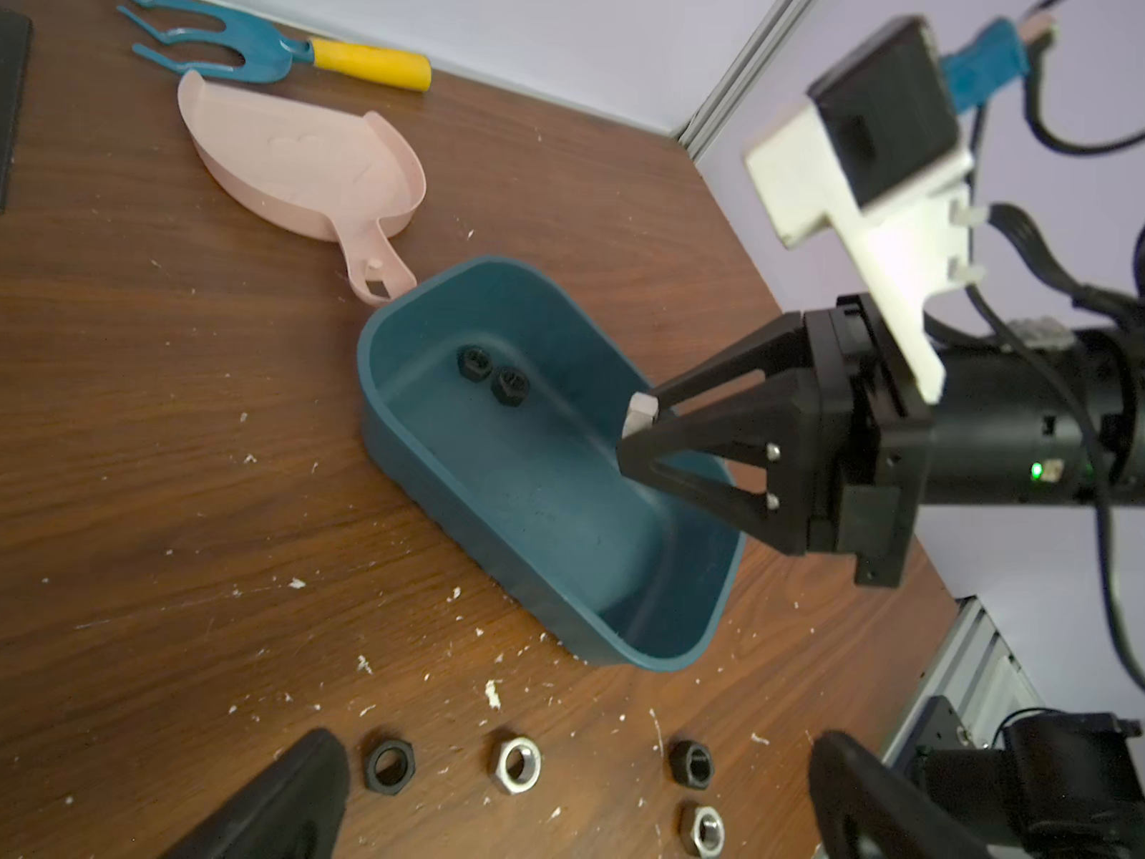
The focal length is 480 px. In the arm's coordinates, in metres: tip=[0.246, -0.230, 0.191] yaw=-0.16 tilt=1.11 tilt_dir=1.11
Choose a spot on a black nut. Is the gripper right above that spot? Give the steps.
Black nut: pixel (391, 764)
Spot straight below the gripper: (382, 769)
Offset right in the image: about 0.004 m
Offset up in the image: about 0.002 m
Image right, in the arm's axes = (cos(yaw), sin(yaw)) = (cos(-0.16), sin(-0.16)) = (0.987, -0.159)
Image up, in the arm's axes = (-sin(yaw), cos(yaw)) = (0.159, 0.987)
Move = offset right * image right + offset up * image up = 0.004 * (0.987, -0.159) + 0.002 * (0.159, 0.987) = (0.004, 0.001) m
New position = tip + move = (0.246, -0.230) + (0.004, 0.001) = (0.250, -0.229) m
Distance to move = sqrt(0.004^2 + 0.001^2) = 0.004 m
Lined up (within 0.02 m)? 0.004 < 0.02, so yes
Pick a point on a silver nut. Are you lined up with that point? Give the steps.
Silver nut: pixel (520, 756)
Spot straight below the gripper: (382, 769)
Offset right in the image: about 0.070 m
Offset up in the image: about 0.006 m
Image right, in the arm's axes = (cos(yaw), sin(yaw)) = (cos(-0.16), sin(-0.16)) = (0.987, -0.159)
Image up, in the arm's axes = (-sin(yaw), cos(yaw)) = (0.159, 0.987)
Move = offset right * image right + offset up * image up = 0.070 * (0.987, -0.159) + 0.006 * (0.159, 0.987) = (0.070, -0.005) m
New position = tip + move = (0.246, -0.230) + (0.070, -0.005) = (0.316, -0.235) m
Distance to move = sqrt(0.070^2 + (-0.005)^2) = 0.070 m
Lined up (within 0.02 m)? 0.070 >= 0.02, so no
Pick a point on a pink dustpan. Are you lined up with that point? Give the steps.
Pink dustpan: pixel (324, 171)
Spot straight below the gripper: (382, 769)
Offset right in the image: about -0.113 m
Offset up in the image: about 0.346 m
Image right, in the arm's axes = (cos(yaw), sin(yaw)) = (cos(-0.16), sin(-0.16)) = (0.987, -0.159)
Image up, in the arm's axes = (-sin(yaw), cos(yaw)) = (0.159, 0.987)
Move = offset right * image right + offset up * image up = -0.113 * (0.987, -0.159) + 0.346 * (0.159, 0.987) = (-0.057, 0.359) m
New position = tip + move = (0.246, -0.230) + (-0.057, 0.359) = (0.189, 0.129) m
Distance to move = sqrt((-0.057)^2 + 0.359^2) = 0.363 m
Lined up (within 0.02 m)? 0.363 >= 0.02, so no
